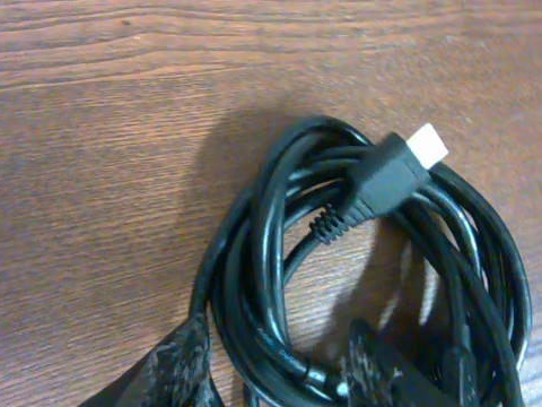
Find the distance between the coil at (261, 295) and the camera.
about 11.4 cm
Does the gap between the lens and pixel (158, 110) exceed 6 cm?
yes
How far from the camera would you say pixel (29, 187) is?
about 13.0 cm
